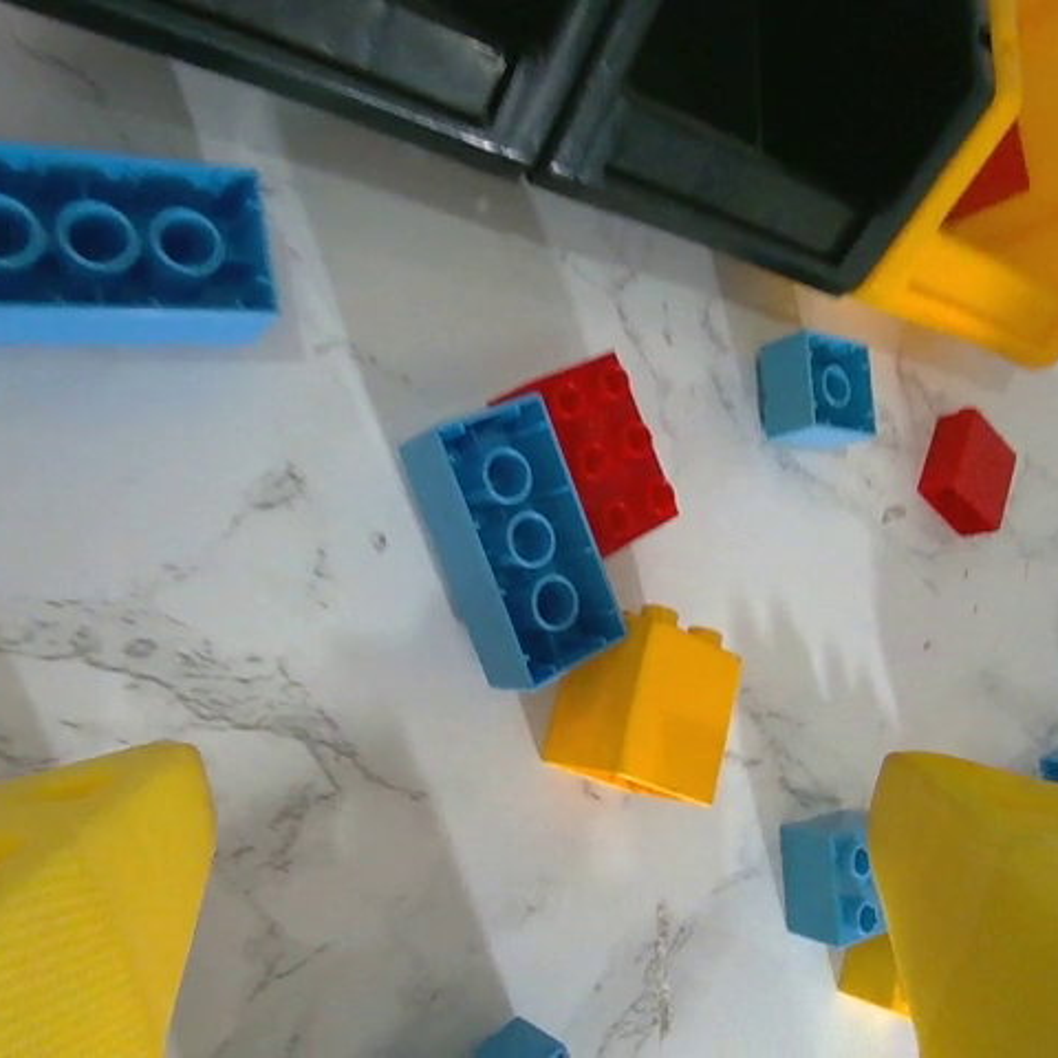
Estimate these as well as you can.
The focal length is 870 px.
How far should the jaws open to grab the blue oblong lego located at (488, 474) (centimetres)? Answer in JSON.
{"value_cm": 3.7}

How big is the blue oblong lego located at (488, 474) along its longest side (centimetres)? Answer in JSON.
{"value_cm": 6.4}

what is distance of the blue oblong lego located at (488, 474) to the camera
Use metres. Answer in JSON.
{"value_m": 0.208}

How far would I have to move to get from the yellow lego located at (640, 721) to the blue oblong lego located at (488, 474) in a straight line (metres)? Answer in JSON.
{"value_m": 0.068}

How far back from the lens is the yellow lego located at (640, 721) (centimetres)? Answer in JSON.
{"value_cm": 20.1}

